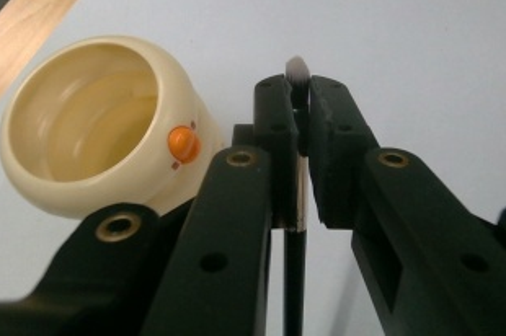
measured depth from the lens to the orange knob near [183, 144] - 17 centimetres.
